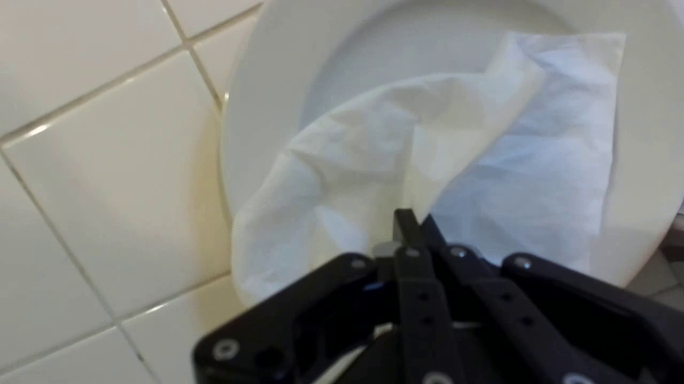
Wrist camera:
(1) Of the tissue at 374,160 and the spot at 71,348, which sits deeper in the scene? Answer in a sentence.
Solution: As for the tissue at 374,160 and the spot at 71,348, the farther away is the spot at 71,348.
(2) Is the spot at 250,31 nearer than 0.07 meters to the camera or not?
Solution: No
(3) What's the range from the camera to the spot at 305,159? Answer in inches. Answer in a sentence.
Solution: The depth of the spot at 305,159 is 6.8 inches.
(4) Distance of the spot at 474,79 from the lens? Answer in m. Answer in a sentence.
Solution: From the viewpoint of this photo, the spot at 474,79 is 0.163 meters away.
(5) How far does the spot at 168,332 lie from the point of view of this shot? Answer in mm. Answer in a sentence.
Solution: The distance from the camera to the spot at 168,332 is 225 millimeters.
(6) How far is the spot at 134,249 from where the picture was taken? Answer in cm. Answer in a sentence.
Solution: From where the picture was taken, the spot at 134,249 is about 21.2 centimeters away.
